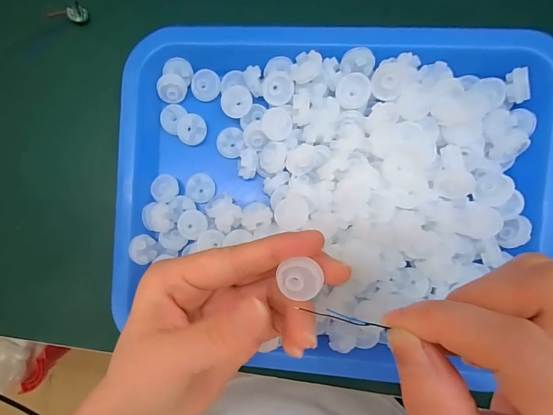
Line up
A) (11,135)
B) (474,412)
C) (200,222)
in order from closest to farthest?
(474,412), (200,222), (11,135)

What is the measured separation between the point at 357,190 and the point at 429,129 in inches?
2.34

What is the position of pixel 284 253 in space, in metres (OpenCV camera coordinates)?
(0.003, 0.021, 0.160)

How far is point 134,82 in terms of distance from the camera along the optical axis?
23.6 centimetres

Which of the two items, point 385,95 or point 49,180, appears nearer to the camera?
point 385,95

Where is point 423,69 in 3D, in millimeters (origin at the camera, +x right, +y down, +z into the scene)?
(91, -87, 251)

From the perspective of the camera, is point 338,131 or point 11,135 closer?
point 338,131

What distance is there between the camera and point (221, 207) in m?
0.244

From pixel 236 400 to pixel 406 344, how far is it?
0.256 m

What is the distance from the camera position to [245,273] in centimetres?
16.0

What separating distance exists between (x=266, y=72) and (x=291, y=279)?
0.156 metres

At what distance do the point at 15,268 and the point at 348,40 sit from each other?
0.422m

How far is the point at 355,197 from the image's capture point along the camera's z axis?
0.222m

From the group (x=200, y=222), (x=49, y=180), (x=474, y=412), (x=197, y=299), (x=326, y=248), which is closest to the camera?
(x=474, y=412)

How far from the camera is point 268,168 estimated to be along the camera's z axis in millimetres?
248

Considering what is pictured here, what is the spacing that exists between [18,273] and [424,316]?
44.7 centimetres

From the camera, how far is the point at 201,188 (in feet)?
0.835

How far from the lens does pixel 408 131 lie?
0.766 feet

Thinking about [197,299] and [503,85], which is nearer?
[197,299]

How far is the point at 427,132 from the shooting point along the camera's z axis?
235mm

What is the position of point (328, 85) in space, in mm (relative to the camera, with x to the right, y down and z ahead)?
(31, -77, 242)

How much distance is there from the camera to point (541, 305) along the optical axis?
110 millimetres

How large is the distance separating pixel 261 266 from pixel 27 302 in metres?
0.394
